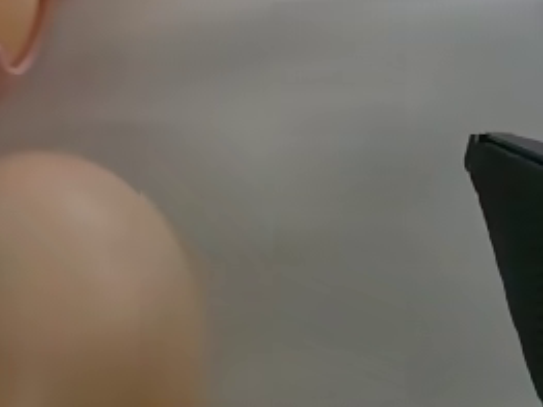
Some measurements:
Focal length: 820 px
Q: camera to pixel (143, 302) distance pls
I need it in centimeters. Round it. Just the number.
A: 10
Q: Q: distance between pixel (93, 389) and pixel (23, 335)? I need it in centimeters. Round it. Just the number.
A: 1
Q: Determine the distance from pixel (52, 170) to pixel (85, 302). I need it in centimeters. Round it. Just the number.
A: 2
Q: what depth is pixel (93, 389) at
I need it in centimeters. Round it. Just the number.
A: 10
Q: What's the camera depth reading for pixel (52, 193)? I need it in centimeters. Round it. Just the number.
A: 11
